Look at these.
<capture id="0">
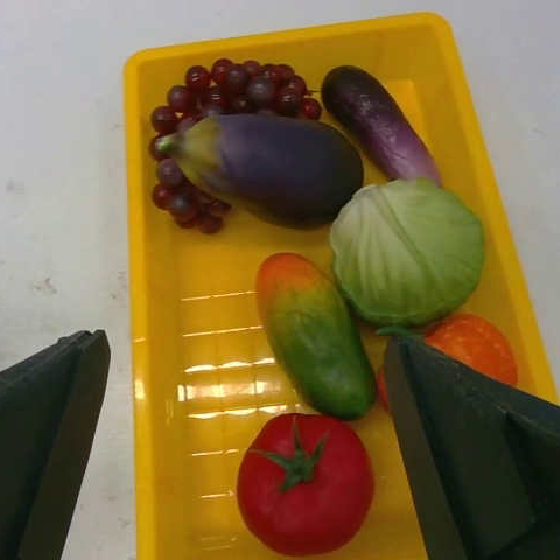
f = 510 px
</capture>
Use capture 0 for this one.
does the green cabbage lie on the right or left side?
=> right
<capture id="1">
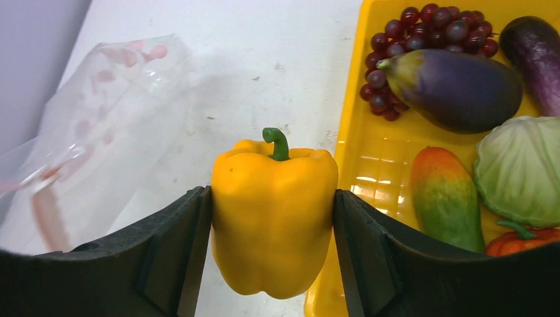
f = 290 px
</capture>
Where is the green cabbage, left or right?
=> right
